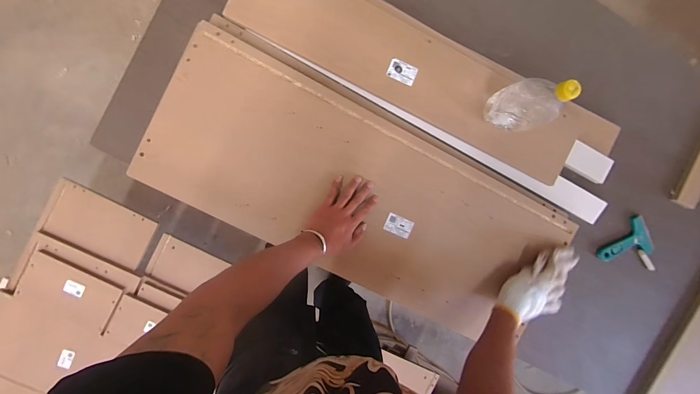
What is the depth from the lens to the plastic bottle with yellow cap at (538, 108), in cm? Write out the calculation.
Edge pixels: (484, 118), (581, 85)
Actual size parallel to the image plane ≈ 19.9 cm
Apparent size = √((581 − 484)² + (118 − 85)²) = 102 px
Focal length ≈ 300 px
Depth = focal length × actual size ÷ apparent size = 300 × 19.9 ÷ 102 = 58.5 cm
